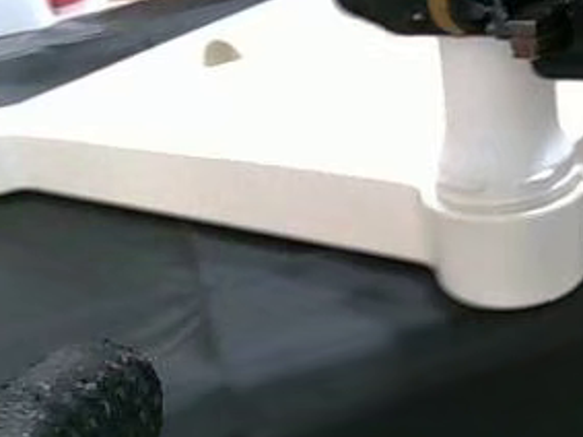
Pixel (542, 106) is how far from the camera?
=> 23.1 cm
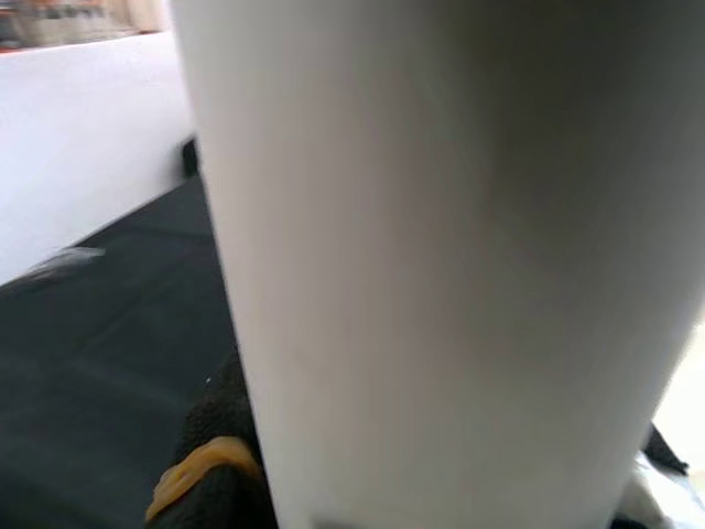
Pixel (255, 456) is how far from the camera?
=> 6.7 cm
